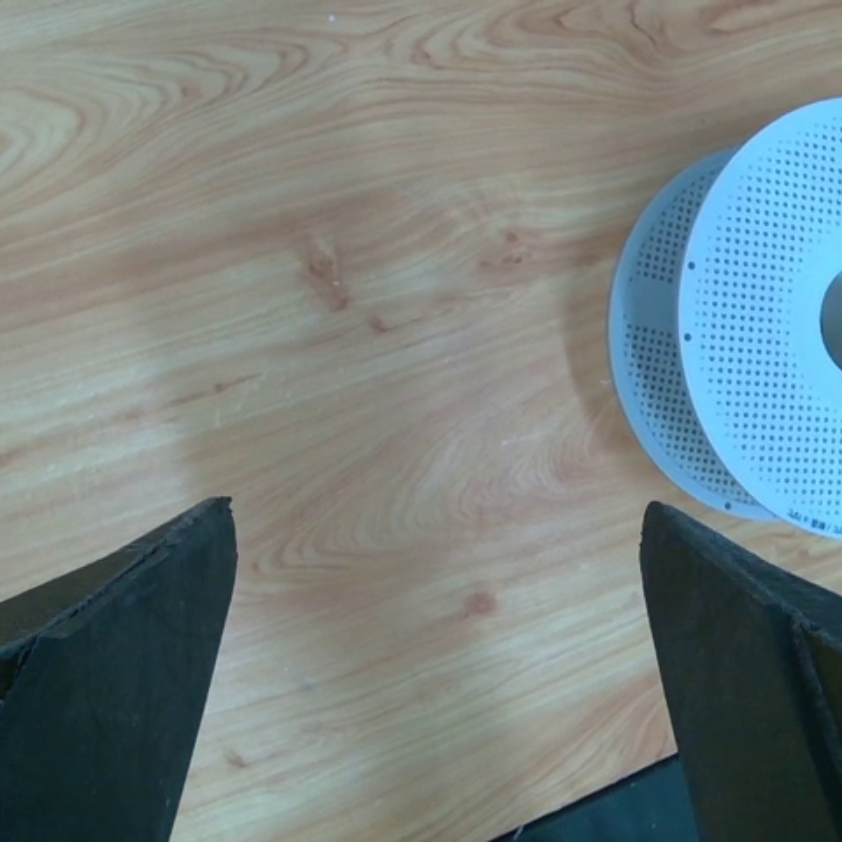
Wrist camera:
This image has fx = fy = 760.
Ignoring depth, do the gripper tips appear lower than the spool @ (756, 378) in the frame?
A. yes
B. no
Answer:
A. yes
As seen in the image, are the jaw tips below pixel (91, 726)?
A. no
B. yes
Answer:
A. no
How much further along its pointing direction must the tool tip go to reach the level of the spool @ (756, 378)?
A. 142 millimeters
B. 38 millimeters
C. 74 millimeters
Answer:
A. 142 millimeters
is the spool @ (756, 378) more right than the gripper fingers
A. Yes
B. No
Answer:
A. Yes
